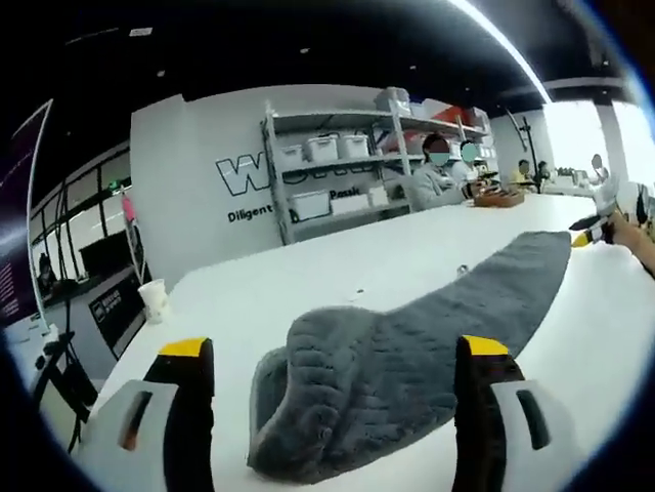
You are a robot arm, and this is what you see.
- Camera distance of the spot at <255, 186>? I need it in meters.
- Around 1.817 m.
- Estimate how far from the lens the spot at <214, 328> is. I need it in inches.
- It's roughly 10.8 in from the lens.
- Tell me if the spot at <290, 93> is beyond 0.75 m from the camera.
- yes
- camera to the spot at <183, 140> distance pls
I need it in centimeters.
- 146.8 cm, roughly.
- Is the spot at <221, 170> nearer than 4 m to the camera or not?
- yes
